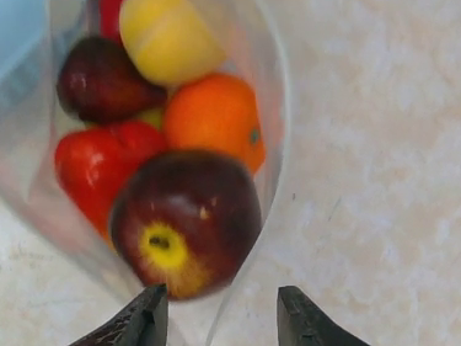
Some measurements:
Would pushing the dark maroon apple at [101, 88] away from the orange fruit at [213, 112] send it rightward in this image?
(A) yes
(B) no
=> (B)
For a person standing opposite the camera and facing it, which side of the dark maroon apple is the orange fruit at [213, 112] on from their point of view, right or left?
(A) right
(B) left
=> (B)
